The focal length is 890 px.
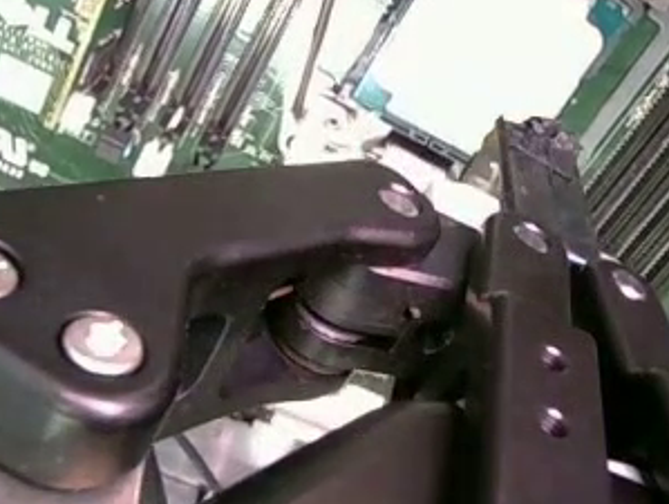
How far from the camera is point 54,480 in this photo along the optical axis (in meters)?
0.071

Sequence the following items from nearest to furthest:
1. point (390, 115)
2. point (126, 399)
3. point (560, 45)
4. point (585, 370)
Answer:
1. point (126, 399)
2. point (585, 370)
3. point (560, 45)
4. point (390, 115)

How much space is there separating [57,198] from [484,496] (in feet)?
0.158

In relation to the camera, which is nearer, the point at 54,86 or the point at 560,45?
the point at 560,45

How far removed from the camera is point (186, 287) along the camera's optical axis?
0.085 m

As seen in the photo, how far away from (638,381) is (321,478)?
4.5 centimetres

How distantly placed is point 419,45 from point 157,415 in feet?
0.485

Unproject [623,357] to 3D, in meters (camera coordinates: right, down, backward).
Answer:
(0.036, 0.013, -0.106)

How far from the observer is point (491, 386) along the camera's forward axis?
0.084m

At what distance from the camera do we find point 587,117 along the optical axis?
21.6 cm

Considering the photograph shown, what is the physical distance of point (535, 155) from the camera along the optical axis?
0.152 metres

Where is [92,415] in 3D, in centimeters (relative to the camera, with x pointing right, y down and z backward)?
(-1.8, 1.2, -6.8)

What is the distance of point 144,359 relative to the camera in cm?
7.4

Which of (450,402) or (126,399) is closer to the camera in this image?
(126,399)

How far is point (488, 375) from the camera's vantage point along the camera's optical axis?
86 mm

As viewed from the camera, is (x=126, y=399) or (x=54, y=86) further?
(x=54, y=86)

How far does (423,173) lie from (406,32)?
39 mm

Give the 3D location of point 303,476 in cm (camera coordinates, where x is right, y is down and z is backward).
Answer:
(-0.2, 1.8, -7.4)

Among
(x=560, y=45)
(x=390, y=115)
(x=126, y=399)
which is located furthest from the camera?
(x=390, y=115)

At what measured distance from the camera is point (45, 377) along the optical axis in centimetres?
6.8

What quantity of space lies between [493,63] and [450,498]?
146 mm

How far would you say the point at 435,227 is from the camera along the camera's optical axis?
11.6cm

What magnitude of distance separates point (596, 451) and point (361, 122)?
5.95 inches
